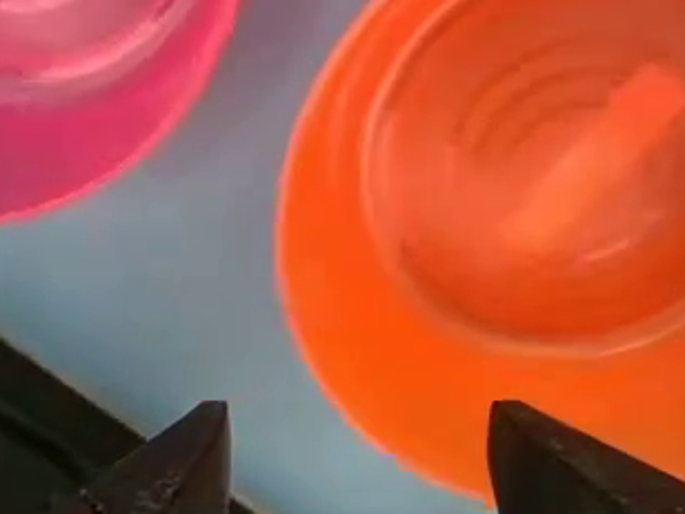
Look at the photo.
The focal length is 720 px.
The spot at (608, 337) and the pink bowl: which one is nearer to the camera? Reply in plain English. Of the spot at (608, 337) and the pink bowl, the camera is closer to the pink bowl.
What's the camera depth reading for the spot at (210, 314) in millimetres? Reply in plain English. The spot at (210, 314) lies at roughly 182 millimeters from the camera.
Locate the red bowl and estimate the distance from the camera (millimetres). (623, 150), 157 millimeters
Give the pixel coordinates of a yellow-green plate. The camera can't see the yellow-green plate from here.
